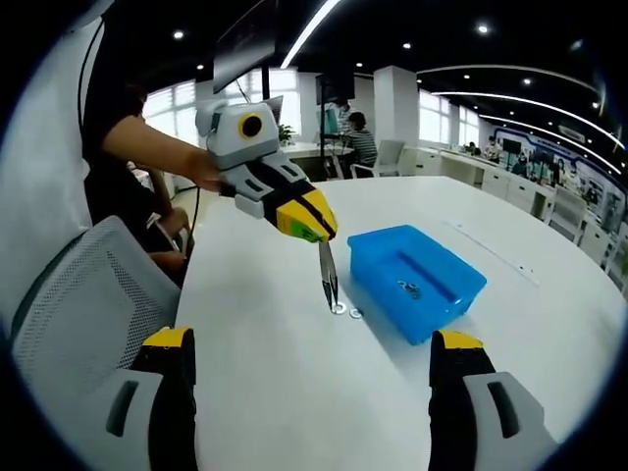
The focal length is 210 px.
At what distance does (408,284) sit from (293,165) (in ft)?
0.703

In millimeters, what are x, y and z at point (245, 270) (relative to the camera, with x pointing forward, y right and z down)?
(311, -109, 49)

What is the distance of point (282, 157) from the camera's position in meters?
0.225

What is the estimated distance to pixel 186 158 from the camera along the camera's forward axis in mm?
213

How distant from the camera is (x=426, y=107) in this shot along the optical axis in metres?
4.015

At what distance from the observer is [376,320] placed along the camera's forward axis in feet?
0.721

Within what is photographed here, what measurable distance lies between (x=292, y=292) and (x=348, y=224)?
0.231 m

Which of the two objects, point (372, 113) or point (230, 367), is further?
point (372, 113)

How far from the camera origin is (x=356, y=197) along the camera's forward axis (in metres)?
0.604

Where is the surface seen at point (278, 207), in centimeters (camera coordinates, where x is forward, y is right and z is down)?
(17.3, -3.1, -2.7)

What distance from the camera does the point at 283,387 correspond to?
153 mm

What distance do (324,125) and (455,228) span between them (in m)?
1.671

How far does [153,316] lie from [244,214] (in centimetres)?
35.8

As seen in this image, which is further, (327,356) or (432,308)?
(432,308)

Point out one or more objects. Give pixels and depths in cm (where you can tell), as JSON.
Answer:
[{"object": "tweezers", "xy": [330, 276]}, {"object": "grey mesh chair", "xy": [70, 294]}, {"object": "container", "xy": [442, 257], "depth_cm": 25.5}]

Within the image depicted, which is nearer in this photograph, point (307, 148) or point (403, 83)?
point (307, 148)

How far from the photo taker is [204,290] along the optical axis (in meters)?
0.266

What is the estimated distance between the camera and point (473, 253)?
32.2 cm
